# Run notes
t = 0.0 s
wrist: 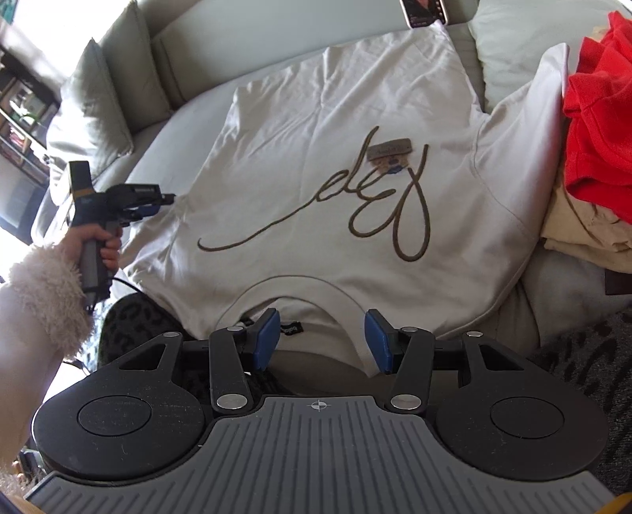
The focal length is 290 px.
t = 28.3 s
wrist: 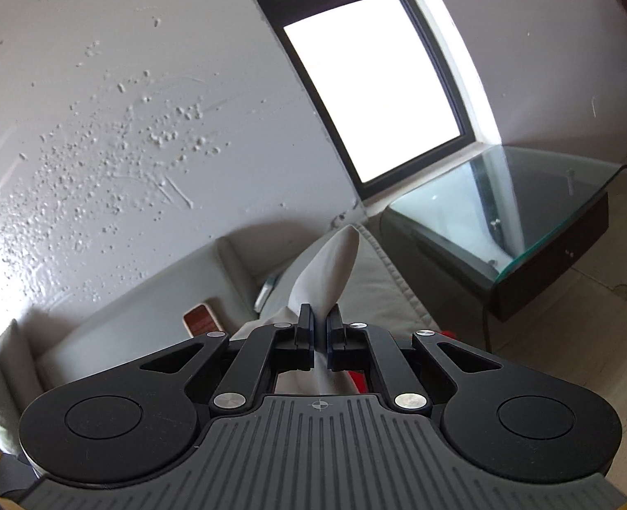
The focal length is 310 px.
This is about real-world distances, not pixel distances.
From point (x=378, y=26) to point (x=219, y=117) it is 528 mm.
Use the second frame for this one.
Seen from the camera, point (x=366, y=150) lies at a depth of 829 mm.
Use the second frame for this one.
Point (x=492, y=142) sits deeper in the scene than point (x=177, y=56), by 271 mm.
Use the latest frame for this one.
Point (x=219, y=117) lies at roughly 640 mm from the camera.
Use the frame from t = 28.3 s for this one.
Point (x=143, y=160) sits 637 mm from the camera.
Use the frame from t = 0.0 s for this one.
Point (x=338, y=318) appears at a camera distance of 261 mm.
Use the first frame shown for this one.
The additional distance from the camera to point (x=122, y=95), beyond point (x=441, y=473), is 686 mm.
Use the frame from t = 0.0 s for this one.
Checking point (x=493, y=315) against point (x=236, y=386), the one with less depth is point (x=236, y=386).
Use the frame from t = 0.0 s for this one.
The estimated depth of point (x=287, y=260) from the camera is 321 mm.
